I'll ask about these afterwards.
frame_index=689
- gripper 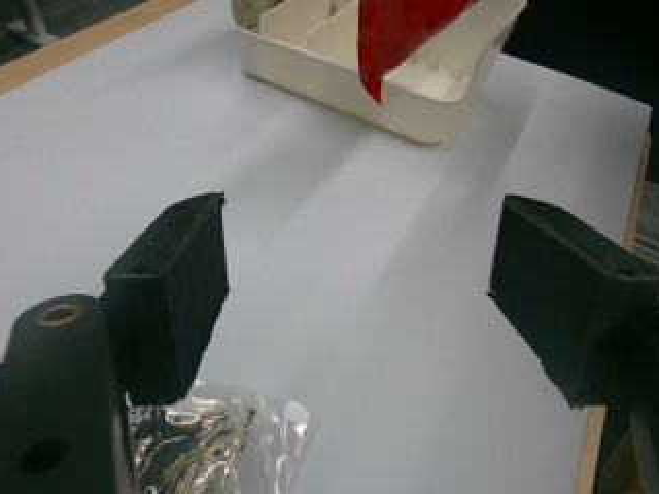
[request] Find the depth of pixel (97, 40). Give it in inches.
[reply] It's roughly 18.3 inches from the lens.
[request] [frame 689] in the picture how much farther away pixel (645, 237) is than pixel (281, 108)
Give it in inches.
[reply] 34.7 inches more distance.
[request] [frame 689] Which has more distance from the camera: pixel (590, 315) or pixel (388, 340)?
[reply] I'd go with pixel (388, 340).
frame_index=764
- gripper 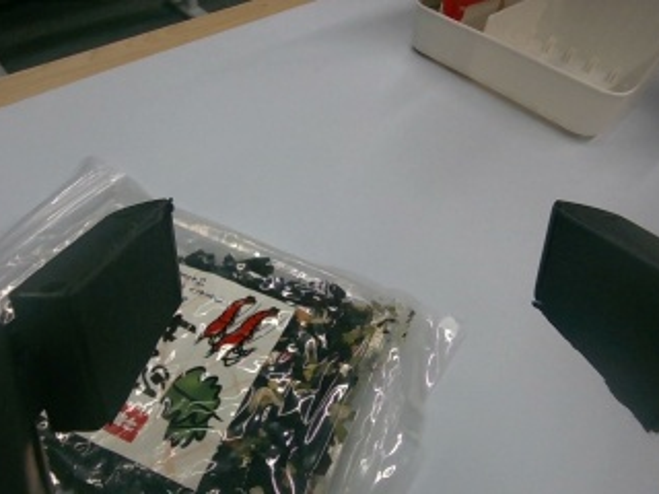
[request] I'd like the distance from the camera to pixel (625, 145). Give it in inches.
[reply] It's about 16.0 inches away.
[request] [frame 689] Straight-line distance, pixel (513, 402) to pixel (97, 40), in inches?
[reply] They're about 20.0 inches apart.
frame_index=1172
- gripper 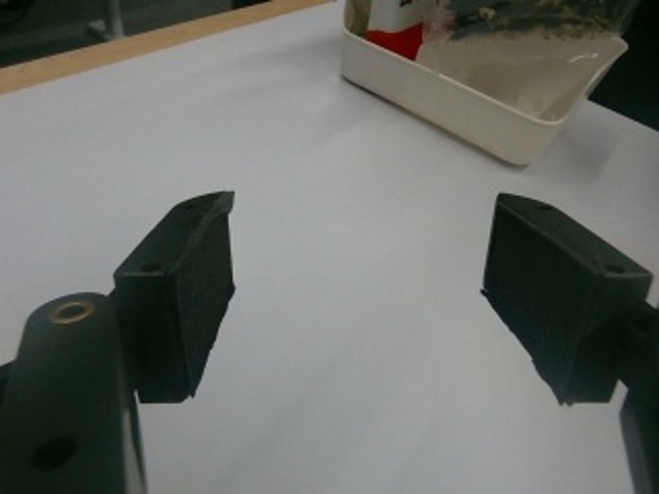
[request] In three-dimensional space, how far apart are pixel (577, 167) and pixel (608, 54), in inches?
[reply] approx 4.1 inches
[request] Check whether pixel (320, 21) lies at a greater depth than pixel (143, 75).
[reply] yep
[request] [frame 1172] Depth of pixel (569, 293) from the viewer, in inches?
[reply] That's 3.2 inches.
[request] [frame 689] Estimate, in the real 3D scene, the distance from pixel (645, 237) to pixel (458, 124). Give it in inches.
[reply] That's roughly 46.8 inches.
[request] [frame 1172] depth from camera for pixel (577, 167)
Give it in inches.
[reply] Depth: 16.5 inches.
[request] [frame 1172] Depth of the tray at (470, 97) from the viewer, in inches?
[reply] Roughly 14.8 inches from the viewpoint.
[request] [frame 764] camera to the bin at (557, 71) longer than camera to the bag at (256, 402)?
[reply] yep
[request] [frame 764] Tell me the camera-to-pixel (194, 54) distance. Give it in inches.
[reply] That's 16.9 inches.
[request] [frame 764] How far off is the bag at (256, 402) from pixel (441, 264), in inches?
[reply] Roughly 6.2 inches in a straight line.
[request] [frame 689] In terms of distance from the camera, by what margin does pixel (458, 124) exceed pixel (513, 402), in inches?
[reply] My estimate is 6.4 inches.
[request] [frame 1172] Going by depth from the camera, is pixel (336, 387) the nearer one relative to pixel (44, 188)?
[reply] yep
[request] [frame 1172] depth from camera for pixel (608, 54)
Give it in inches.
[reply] Its depth is about 15.8 inches.
